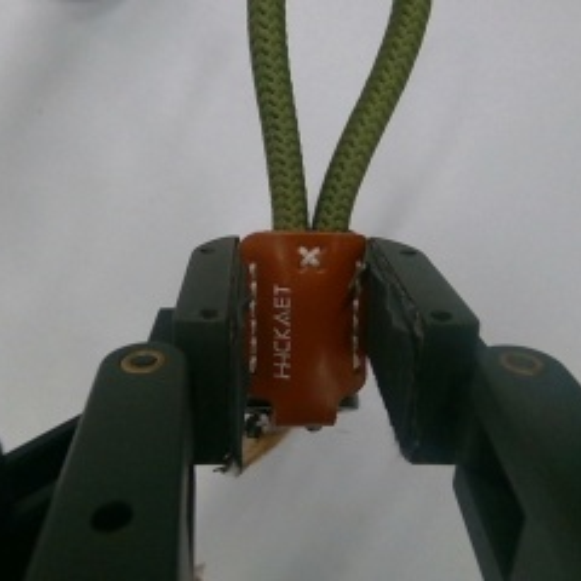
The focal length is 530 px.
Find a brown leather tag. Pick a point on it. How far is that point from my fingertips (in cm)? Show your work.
Where the fingertips would meet: pixel (318, 300), depth ≈ 11.2 cm
Brown leather tag: pixel (301, 265), depth ≈ 9.6 cm
Ahead = object depth − fingertip depth = 9.6 − 11.2 = -1.6 cm
Right of the fingertips ≈ -0.4 cm
Down from the fingertips ≈ -0.7 cm
Distance = √(ahead² + right² + down²) = √((-1.6)² + (-0.4)² + (-0.7)²) = 1.8 cm
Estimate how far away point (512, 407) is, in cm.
6.6
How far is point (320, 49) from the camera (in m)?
0.209
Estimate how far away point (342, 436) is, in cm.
19.6
